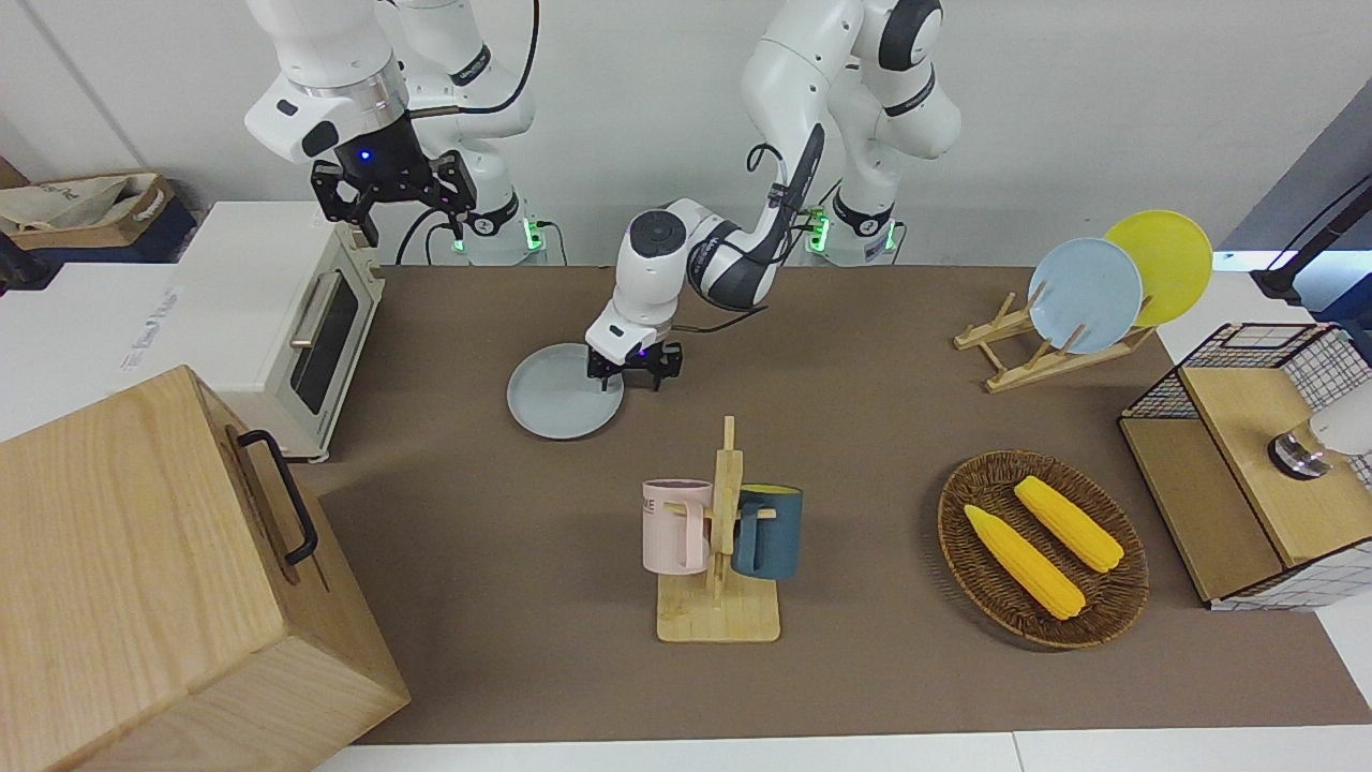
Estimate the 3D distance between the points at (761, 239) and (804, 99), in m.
0.17
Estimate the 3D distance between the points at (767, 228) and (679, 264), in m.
0.13
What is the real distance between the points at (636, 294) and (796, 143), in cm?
27.5
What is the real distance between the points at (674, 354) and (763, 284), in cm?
20.8
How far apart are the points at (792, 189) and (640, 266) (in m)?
0.22
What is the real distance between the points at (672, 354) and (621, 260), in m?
0.23
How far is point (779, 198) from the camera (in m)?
0.83
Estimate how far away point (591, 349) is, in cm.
98.6
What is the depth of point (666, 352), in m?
1.01
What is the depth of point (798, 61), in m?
0.79
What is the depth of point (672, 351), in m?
1.01
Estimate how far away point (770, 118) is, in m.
0.82
